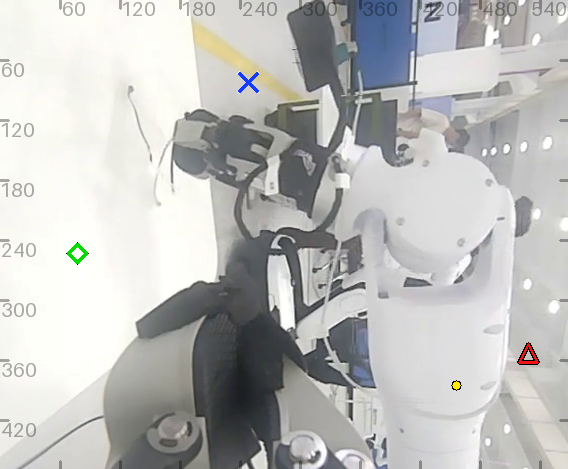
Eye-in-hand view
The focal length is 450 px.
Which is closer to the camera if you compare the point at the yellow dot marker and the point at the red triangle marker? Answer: the point at the yellow dot marker
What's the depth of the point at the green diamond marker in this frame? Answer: ~37.1 centimetres
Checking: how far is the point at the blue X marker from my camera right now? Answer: ~286.4 centimetres
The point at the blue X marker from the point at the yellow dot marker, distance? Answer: ~270.1 centimetres
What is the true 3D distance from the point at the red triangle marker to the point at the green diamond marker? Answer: ~704.2 centimetres
